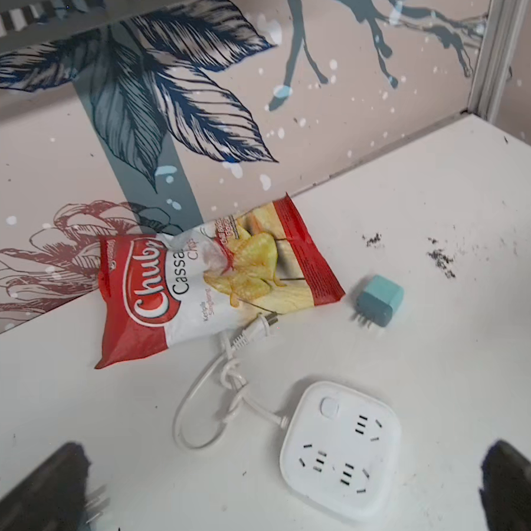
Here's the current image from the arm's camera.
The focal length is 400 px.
Operator: Would a 5 in slot accommodate the white square socket widthwise? Answer yes or no.
Robot: Yes
